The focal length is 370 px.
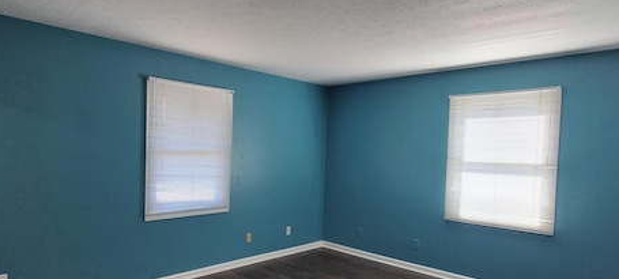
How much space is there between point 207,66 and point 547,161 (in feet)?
11.0

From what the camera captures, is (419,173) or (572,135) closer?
(572,135)

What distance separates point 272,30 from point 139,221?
2.07 meters

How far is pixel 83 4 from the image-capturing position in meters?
2.30

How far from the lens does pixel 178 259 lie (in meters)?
3.51

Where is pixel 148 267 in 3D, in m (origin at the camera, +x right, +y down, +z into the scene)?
(-1.51, 1.20, 3.26)

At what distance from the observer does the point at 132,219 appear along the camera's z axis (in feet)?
10.4

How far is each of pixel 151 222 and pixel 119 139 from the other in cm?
84

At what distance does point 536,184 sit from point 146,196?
3.61m

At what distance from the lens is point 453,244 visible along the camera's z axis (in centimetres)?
406

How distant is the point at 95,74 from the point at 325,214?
3441 mm

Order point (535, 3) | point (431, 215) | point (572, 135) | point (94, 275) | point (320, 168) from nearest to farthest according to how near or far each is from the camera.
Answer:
point (535, 3) → point (94, 275) → point (572, 135) → point (431, 215) → point (320, 168)

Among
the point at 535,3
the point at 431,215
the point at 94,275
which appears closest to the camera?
the point at 535,3

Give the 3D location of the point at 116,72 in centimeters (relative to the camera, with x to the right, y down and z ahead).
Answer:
(-168, -58, 308)

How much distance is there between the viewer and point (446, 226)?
4.12 meters

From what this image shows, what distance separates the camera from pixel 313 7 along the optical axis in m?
2.36

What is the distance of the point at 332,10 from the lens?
241 cm

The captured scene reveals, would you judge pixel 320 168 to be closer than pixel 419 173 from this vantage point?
No

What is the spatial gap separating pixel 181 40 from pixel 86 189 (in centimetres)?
149

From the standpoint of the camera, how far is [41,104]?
264 cm

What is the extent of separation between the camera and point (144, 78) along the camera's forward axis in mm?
3263

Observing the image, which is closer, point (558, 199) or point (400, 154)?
point (558, 199)

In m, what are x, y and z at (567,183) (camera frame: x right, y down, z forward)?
(2.27, 0.40, 3.46)
